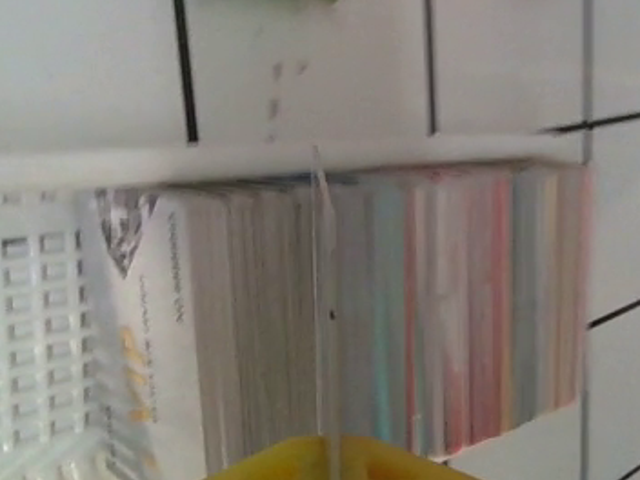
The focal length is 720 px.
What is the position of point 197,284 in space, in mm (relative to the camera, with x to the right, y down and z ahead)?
(-27, 10, 156)

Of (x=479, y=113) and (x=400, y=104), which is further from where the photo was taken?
(x=479, y=113)

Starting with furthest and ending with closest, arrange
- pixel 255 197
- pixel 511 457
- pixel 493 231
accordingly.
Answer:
pixel 511 457, pixel 493 231, pixel 255 197

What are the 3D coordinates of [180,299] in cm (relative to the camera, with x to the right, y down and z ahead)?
(-3.0, 1.3, 15.7)

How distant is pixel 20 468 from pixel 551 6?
26.4 cm

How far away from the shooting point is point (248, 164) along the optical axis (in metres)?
0.187

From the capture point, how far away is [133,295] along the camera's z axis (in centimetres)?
17.3

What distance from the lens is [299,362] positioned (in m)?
0.177

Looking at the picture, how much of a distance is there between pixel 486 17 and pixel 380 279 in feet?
0.468

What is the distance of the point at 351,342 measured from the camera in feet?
0.608

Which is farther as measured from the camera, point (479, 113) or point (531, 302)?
point (479, 113)

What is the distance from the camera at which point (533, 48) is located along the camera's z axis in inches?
11.81

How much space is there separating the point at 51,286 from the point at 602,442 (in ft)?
1.006

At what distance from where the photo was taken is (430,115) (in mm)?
270

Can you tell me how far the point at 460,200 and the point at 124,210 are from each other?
0.303 ft

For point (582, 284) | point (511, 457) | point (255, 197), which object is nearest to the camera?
point (255, 197)

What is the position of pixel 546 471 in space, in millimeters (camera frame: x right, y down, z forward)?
(110, 113, 355)

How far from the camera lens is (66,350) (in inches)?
7.80

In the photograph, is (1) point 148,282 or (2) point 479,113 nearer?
(1) point 148,282

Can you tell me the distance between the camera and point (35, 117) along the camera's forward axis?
185 millimetres

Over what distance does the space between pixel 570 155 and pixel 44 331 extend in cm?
23.8

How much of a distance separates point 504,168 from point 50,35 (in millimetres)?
137

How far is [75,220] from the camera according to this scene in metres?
0.194
